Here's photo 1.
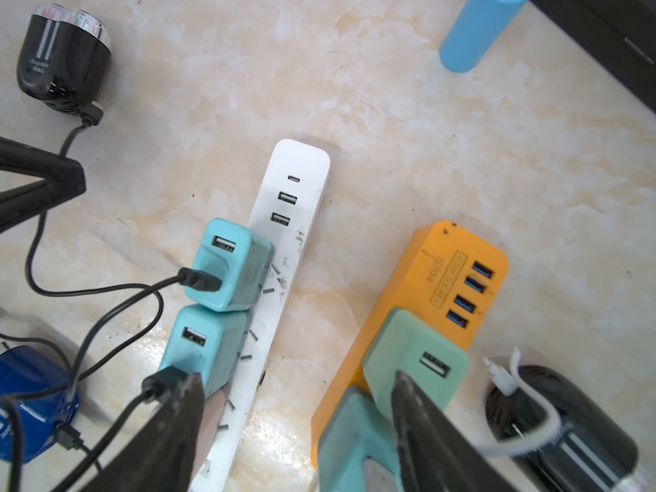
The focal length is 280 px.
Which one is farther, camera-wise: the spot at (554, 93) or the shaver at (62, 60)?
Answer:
the spot at (554, 93)
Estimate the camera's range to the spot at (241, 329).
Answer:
6.0 inches
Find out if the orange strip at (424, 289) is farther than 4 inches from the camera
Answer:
yes
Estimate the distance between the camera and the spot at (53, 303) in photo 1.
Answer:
7.5 inches
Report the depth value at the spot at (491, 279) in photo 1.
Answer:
7.0 inches
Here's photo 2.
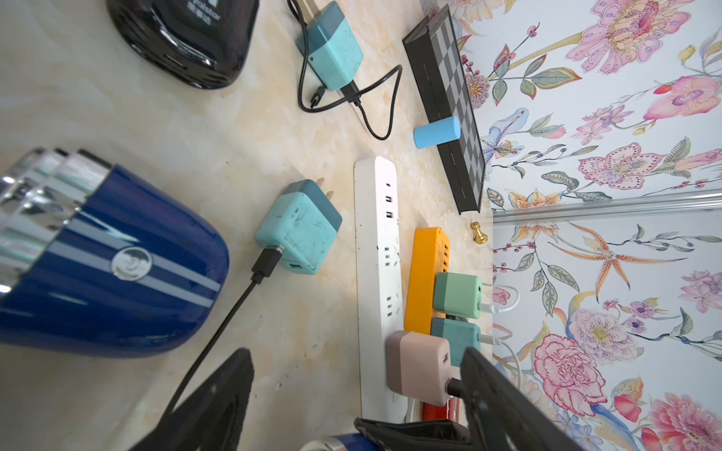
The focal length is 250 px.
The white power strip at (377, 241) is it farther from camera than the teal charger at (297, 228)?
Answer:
yes
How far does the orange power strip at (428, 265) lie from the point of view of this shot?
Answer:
12.2 inches
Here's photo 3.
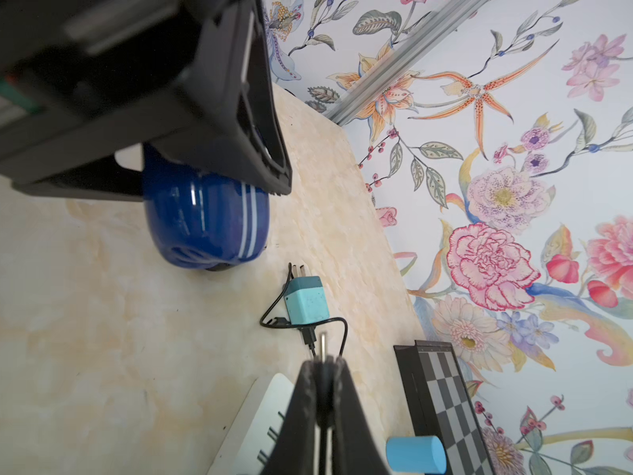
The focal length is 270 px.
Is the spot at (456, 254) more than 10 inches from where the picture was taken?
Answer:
yes
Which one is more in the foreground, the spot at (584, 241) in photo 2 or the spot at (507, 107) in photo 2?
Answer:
the spot at (507, 107) in photo 2
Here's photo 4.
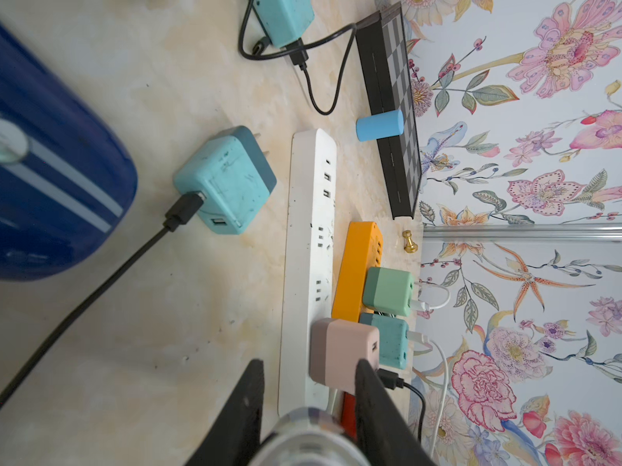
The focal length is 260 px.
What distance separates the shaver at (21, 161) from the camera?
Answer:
2.7 inches
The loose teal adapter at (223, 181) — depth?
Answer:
5.2 inches
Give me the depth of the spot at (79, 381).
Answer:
4.1 inches
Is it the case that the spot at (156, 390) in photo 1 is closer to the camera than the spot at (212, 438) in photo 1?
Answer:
yes
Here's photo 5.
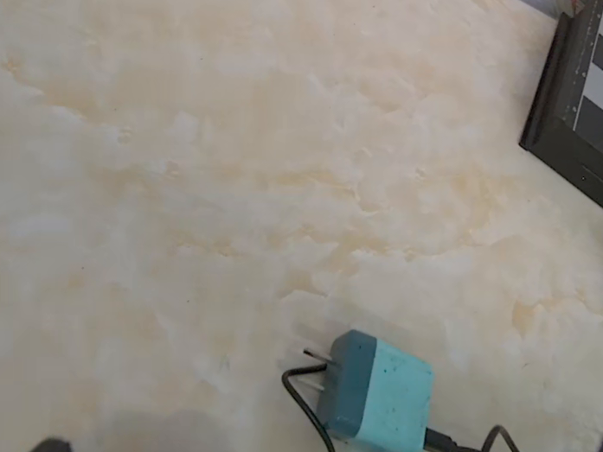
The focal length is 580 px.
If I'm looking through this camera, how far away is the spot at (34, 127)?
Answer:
11.2 inches
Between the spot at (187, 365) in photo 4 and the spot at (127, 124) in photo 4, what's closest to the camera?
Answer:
the spot at (127, 124) in photo 4
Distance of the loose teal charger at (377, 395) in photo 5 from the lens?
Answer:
10.5 inches
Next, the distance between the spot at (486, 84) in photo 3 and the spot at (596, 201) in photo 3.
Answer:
10.6 inches
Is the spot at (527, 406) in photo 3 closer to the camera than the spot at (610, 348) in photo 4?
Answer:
yes
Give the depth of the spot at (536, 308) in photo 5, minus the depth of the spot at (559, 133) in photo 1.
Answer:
5.2 inches
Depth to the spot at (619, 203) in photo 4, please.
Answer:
25.3 inches
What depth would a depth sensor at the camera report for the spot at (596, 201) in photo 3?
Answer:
16.1 inches
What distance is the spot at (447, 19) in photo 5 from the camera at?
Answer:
16.4 inches
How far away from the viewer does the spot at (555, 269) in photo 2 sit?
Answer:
29.1 inches
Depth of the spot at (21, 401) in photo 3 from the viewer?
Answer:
5.3 inches
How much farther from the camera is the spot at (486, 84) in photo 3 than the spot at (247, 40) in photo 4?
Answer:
12.7 inches
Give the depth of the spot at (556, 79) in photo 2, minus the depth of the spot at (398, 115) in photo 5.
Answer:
5.6 inches
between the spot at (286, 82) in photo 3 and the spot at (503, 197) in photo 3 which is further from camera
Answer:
the spot at (286, 82) in photo 3
